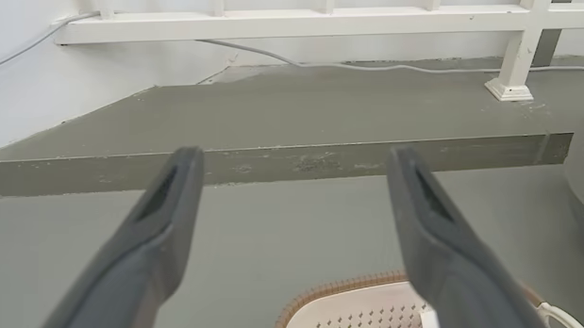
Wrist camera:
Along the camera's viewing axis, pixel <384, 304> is 0.511m out.
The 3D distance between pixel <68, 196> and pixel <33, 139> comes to 0.122m.
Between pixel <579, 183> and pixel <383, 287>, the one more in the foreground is pixel <383, 287>.
